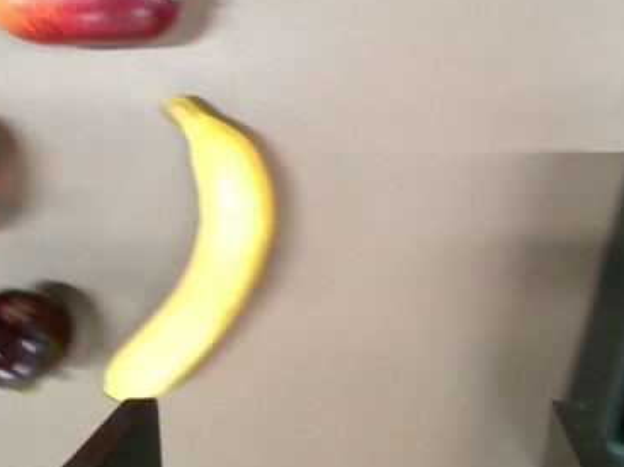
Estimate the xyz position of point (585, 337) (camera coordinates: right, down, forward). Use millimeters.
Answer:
(165, 63, 386)

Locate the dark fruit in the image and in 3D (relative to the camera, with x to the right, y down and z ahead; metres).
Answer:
[12,338], at (-0.169, 0.059, 0.404)

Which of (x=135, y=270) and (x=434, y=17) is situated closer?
(x=434, y=17)

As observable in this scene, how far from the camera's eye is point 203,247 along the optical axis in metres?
0.38

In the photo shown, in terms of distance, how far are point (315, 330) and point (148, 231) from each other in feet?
0.40

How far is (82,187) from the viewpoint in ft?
1.41

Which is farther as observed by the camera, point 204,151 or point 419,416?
point 419,416

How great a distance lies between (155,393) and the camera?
42.0cm

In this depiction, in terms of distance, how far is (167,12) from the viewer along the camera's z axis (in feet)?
1.18

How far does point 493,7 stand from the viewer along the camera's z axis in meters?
0.36

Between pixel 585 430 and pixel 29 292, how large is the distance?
1.207ft

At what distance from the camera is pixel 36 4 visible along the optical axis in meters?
0.35

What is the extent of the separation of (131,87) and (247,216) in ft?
0.37

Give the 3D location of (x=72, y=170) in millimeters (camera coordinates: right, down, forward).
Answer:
(-148, -40, 429)

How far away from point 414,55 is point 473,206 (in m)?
0.10

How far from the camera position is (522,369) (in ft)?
1.32

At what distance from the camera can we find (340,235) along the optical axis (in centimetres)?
40.5

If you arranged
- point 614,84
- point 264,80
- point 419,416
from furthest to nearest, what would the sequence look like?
1. point 419,416
2. point 264,80
3. point 614,84

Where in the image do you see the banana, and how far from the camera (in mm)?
[206, 257], 383 mm
